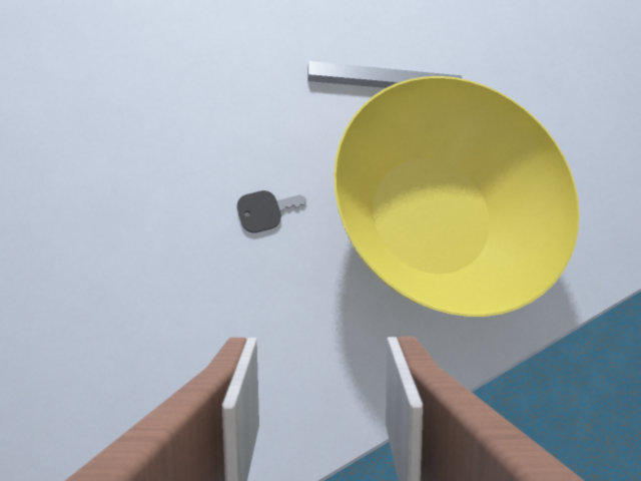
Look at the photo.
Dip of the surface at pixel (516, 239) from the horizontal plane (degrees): 46 degrees
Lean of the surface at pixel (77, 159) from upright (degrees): 90 degrees
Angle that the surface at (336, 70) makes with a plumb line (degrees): 90 degrees
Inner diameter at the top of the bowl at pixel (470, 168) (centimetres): 15 centimetres
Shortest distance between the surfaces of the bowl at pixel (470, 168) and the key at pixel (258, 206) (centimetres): 3 centimetres
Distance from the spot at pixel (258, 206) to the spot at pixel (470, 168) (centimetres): 15 centimetres
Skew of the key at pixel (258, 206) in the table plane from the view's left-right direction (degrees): 19 degrees
